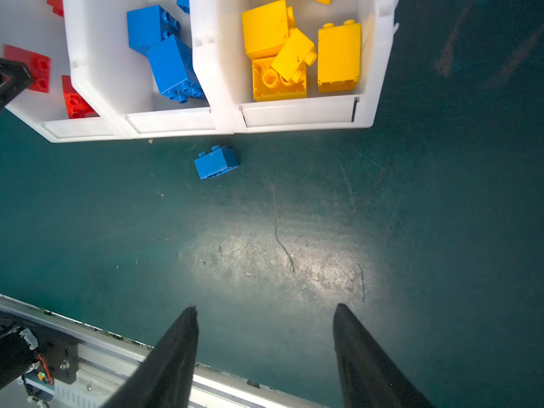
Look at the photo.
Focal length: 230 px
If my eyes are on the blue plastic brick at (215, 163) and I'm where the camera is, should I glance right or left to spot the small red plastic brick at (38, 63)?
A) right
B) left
B) left
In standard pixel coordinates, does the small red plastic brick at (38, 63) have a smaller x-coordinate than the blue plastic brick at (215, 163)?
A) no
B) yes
B) yes
